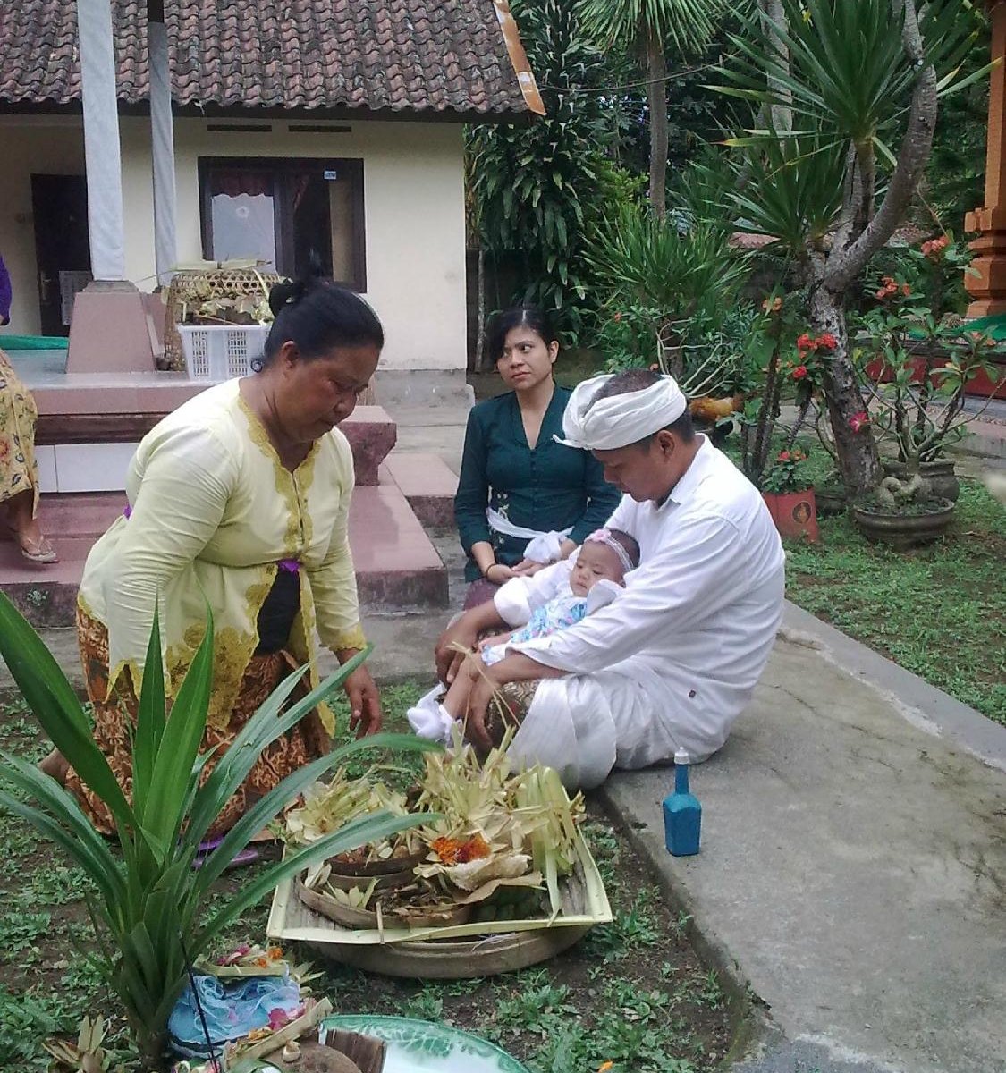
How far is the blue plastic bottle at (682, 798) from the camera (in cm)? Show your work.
Edges: (681, 750), (681, 857)
Real size ≈ 25.7 cm
Size in pixels = 857 − 750 = 107 px
Focal length ≈ 1190 px
Depth = focal length × real size / size in pixels = 1190 × 25.7 / 107 = 285.8 cm
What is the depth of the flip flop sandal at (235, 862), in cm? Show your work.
Edges: (197, 852), (258, 857)
Real size ≈ 15.8 cm
Size in pixels = √((258 − 197)² + (857 − 852)²) = 61 px
Depth = focal length × real size / size in pixels = 1190 × 15.8 / 61 = 308.2 cm
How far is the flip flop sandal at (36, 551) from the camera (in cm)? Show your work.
Edges: (20, 551), (55, 551)
Real size ≈ 15.5 cm
Size in pixels = 55 − 20 = 35 px
Depth = focal length × real size / size in pixels = 1190 × 15.5 / 35 = 527.0 cm
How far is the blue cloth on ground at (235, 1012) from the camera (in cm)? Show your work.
Edges: (171, 1014), (300, 1013)
Real size ≈ 22.6 cm
Size in pixels = √((300 − 171)² + (1014 − 1013)²) = 129 px
Depth = focal length × real size / size in pixels = 1190 × 22.6 / 129 = 208.5 cm
